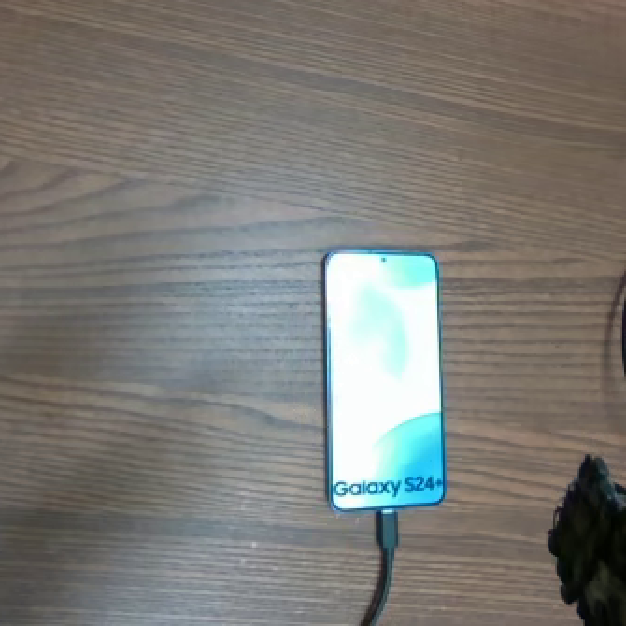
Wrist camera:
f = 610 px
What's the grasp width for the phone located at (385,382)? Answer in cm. 7.3 cm or so.
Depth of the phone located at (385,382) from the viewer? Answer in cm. The phone located at (385,382) sits about 37.4 cm away.
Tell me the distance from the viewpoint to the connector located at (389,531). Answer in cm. I'd estimate 36.6 cm.
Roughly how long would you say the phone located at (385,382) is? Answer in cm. Around 15.6 cm, longest side.
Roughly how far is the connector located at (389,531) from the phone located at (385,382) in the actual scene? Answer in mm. It comes to 90 mm.
